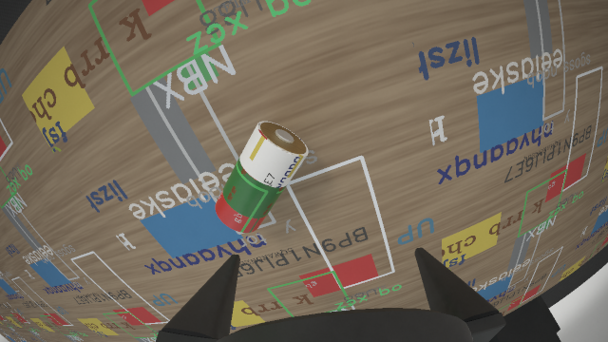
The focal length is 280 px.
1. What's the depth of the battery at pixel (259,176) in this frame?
11.6 cm.
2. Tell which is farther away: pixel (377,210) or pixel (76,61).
Pixel (377,210).
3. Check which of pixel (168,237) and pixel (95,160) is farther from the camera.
Pixel (168,237).
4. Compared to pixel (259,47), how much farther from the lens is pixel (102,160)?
2.2 cm.
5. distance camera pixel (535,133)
14.1 cm.
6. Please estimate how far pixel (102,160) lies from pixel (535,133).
27.8 cm.
